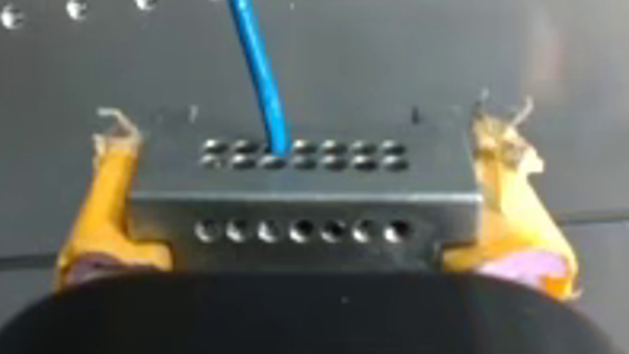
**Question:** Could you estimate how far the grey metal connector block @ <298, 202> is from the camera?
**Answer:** ~4.6 in

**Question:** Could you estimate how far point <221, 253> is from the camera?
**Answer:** ~4.7 in

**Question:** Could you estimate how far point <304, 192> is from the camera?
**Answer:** ~4.6 in

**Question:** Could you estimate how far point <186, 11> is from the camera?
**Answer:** ~9.8 in

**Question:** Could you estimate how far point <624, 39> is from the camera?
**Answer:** ~8.9 in

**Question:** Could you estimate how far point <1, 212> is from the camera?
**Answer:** ~10.9 in

